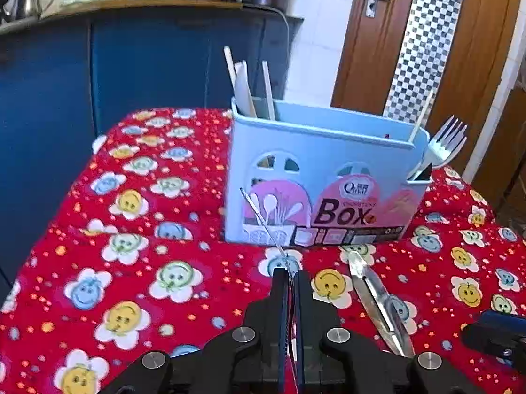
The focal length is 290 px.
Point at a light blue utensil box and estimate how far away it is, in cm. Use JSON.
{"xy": [325, 173], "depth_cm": 21.8}
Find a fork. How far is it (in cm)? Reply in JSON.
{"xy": [447, 142], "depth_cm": 25.6}
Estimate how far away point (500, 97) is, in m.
1.180
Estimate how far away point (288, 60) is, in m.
1.526
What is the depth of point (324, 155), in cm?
21.0
